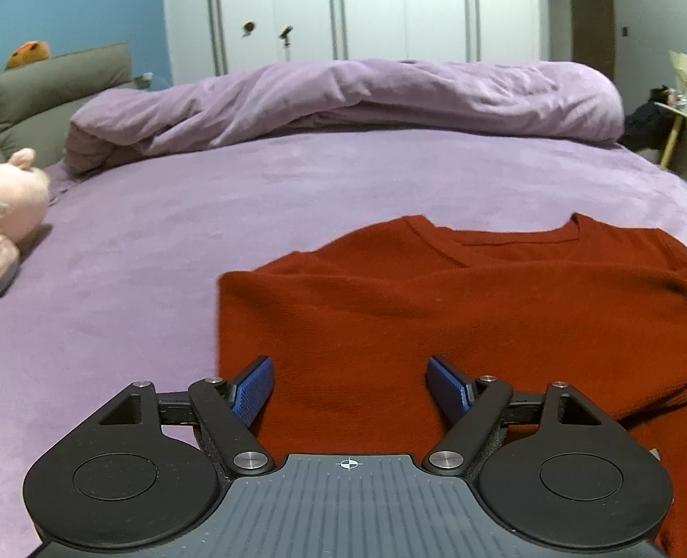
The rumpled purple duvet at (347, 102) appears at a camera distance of 65 centimetres.
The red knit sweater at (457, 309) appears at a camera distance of 18 centimetres.
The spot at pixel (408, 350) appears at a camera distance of 17 centimetres.
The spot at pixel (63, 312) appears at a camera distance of 24 centimetres.
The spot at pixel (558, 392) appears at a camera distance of 8 centimetres.
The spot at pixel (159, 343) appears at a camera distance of 20 centimetres.
